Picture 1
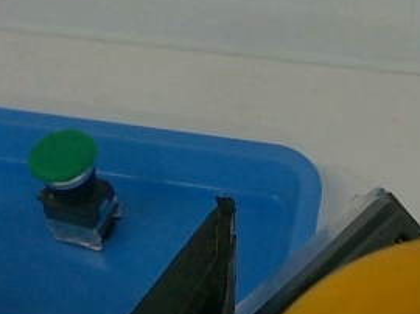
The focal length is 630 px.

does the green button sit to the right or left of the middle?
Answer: Left
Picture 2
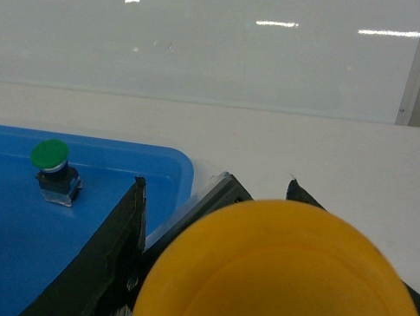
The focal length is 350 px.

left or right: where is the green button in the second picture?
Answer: Left
